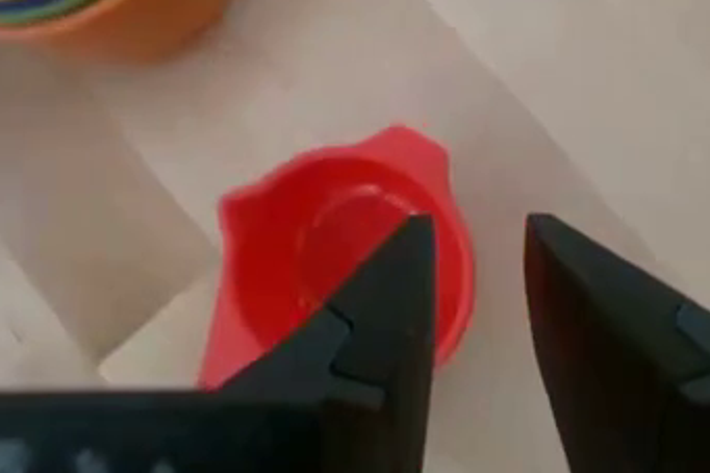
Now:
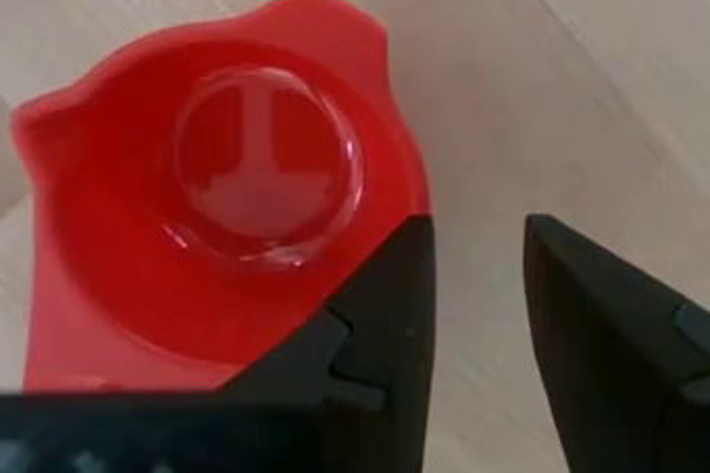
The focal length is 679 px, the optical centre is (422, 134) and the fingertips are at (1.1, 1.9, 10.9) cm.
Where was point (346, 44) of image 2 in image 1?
[423, 160]
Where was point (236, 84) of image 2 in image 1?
[356, 196]
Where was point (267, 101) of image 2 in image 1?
[374, 209]
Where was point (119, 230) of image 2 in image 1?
[269, 293]
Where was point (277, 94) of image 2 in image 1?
[381, 205]
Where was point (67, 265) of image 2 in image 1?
[240, 309]
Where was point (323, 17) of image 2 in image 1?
[409, 142]
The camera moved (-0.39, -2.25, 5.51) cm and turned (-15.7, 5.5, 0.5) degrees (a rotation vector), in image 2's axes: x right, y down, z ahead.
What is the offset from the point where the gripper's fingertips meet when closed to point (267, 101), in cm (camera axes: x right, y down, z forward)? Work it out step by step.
In image 1: (374, 209)
Lens distortion: small
With the camera's turn undone = (374, 209) rotated by (15.7, -5.5, -0.5) degrees = (307, 22)
Shift in y = 22 − 101 = -79 px
Pixels from centre = 22 − 134 = -112 px
Depth = (focal length × move down − pixels from centre × move ahead) / shift = (679 × (-2.25) − (-112) × 5.51) / (-79) = (-1527.75 − (-617.12)) / (-79) = -910.63 / (-79) = 11.5 cm
Right of the camera = (x − centre x) × depth / focal length = (267 − 422) × 11.5 / 679 = -2.6 cm
Down from the camera = (y − centre y) × depth / focal length = (101 − 134) × 11.5 / 679 = -0.6 cm
From the fingertips = (right, down, depth) − fingertips = (-2.6, -0.6, 11.5) − (1.1, 1.9, 10.9) = (-3.7, -2.5, 0.6) cm
If I closed now, would that point be between the fingertips? no
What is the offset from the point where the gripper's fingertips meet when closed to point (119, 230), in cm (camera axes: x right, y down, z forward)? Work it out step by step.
In image 1: (269, 293)
Lens distortion: small
With the camera's turn undone = (269, 293) rotated by (15.7, -5.5, -0.5) degrees = (204, 107)
Shift in y = 107 − 230 = -123 px
Pixels from centre = 107 − 134 = -27 px
Depth = (focal length × move down − pixels from centre × move ahead) / shift = (679 × (-2.25) − (-27) × 5.51) / (-123) = (-1527.75 − (-148.77)) / (-123) = -1378.98 / (-123) = 11.2 cm
Right of the camera = (x − centre x) × depth / focal length = (119 − 422) × 11.2 / 679 = -5.0 cm
Down from the camera = (y − centre y) × depth / focal length = (230 − 134) × 11.2 / 679 = 1.6 cm
From the fingertips = (right, down, depth) − fingertips = (-5.0, 1.6, 11.2) − (1.1, 1.9, 10.9) = (-6.1, -0.3, 0.3) cm
If I closed now, would that point be between the fingertips? no
